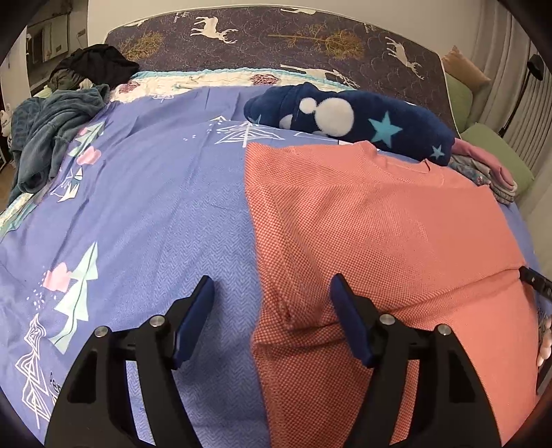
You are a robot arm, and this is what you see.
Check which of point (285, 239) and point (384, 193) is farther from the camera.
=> Point (384, 193).
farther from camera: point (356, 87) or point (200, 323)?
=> Point (356, 87).
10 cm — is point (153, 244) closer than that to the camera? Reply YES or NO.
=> NO.
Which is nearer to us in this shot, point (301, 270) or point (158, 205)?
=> Point (301, 270).
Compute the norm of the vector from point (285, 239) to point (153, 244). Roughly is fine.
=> 11 cm.
